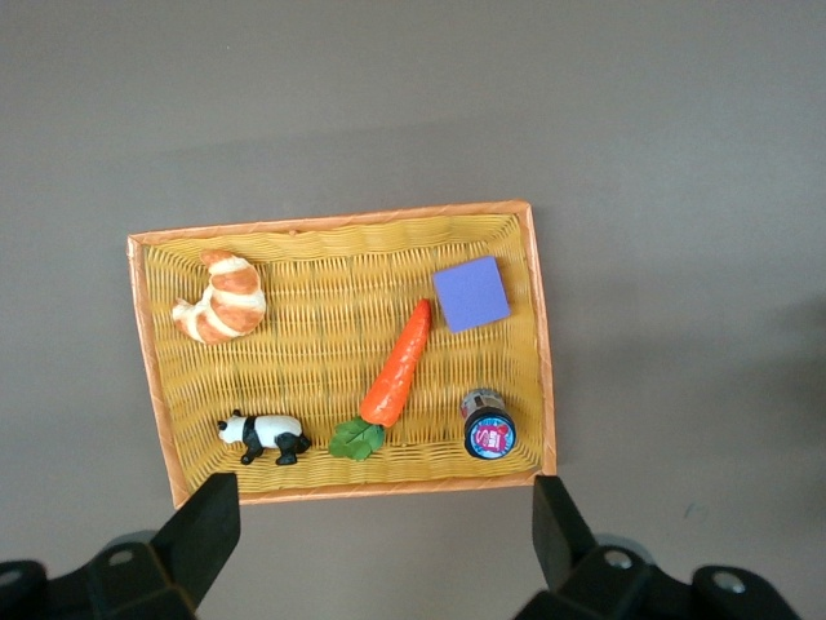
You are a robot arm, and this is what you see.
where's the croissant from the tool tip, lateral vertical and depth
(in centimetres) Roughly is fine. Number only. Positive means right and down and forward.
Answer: (-18, -4, +34)
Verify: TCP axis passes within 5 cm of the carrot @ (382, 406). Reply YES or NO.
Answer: NO
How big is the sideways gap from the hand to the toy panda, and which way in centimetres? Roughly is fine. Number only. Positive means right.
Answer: -15
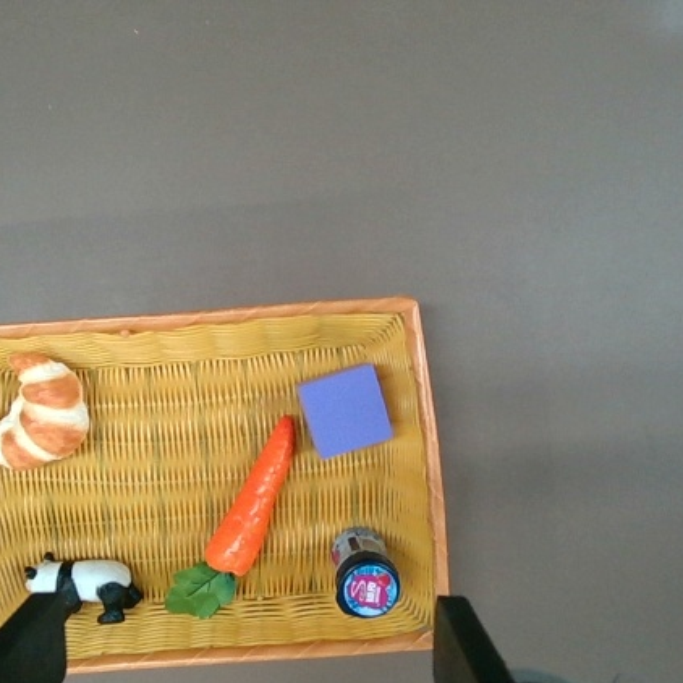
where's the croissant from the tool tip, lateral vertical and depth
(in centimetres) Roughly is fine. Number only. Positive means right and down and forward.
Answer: (-19, -1, +34)
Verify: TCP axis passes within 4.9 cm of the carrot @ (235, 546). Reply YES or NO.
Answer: NO
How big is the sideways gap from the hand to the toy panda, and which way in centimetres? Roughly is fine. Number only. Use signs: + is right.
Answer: -15
